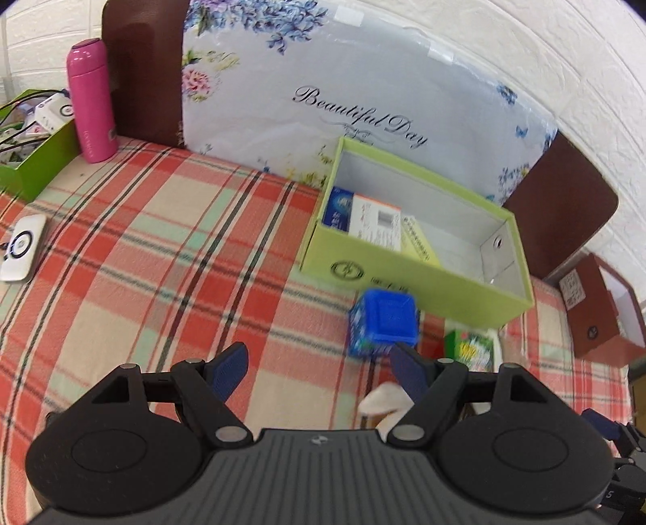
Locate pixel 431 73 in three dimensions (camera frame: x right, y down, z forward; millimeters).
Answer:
(124, -220, 260)

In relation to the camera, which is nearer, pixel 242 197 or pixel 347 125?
pixel 347 125

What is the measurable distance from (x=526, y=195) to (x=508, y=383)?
0.397 meters

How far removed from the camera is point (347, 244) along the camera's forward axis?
276 mm

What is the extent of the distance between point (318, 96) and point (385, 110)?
81mm

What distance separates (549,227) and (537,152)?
0.149 m

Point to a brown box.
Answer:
(593, 306)

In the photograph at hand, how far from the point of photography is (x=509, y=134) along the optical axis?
0.289m

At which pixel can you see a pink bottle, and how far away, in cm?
(91, 101), 27.2 cm

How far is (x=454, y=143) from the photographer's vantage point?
322mm

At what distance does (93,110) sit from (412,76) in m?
0.420

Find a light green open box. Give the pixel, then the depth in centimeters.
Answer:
(408,274), 29.5 centimeters

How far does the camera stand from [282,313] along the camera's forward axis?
30.5 centimetres

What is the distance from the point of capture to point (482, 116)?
0.283 m

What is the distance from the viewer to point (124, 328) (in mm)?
249

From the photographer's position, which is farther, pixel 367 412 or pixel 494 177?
pixel 494 177

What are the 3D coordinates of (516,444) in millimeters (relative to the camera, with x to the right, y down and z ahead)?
(44, 38, 48)

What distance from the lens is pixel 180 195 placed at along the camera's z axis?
1.141 ft

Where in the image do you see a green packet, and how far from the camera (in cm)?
(470,349), 27.7 cm

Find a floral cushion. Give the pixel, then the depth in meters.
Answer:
(323, 89), 0.303 meters

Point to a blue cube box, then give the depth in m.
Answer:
[383, 320], 0.268 m

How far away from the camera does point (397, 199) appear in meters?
0.404

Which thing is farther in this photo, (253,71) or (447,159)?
(447,159)
